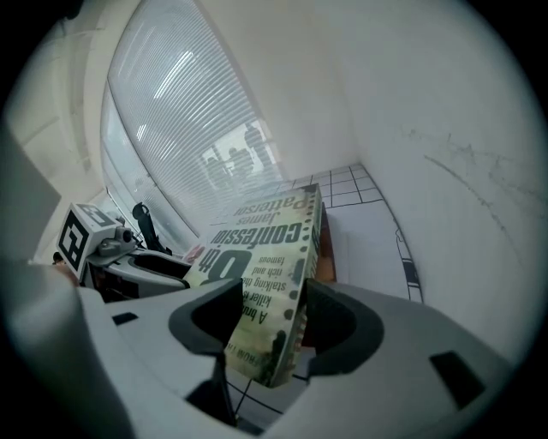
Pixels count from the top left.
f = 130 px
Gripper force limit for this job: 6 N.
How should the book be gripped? Firmly, with its covers closed
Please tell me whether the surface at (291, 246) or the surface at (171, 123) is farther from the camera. the surface at (171, 123)
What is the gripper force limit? 6 N
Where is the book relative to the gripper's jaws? The book is between the gripper's two jaws.
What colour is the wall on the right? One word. White
